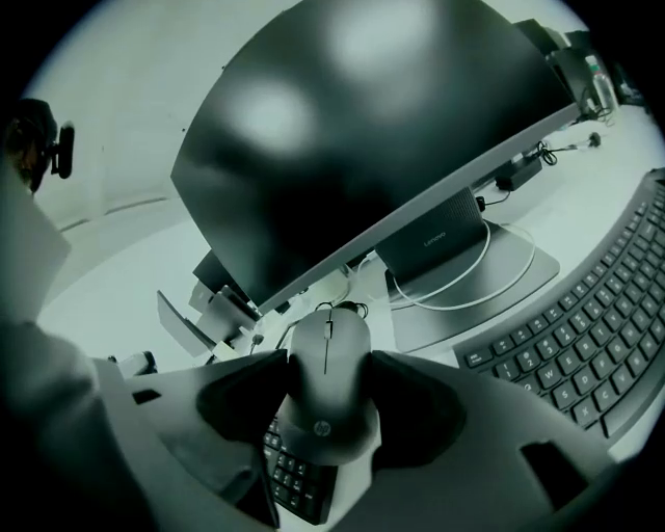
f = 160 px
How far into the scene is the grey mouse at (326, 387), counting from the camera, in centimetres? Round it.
around 7 cm
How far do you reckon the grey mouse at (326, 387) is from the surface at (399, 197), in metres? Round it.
around 0.15 m
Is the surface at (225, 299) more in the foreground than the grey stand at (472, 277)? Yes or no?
no
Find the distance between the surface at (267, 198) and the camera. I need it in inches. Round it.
around 6 in
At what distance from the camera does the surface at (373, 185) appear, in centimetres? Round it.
around 12 cm
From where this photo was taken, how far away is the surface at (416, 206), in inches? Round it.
around 5 in
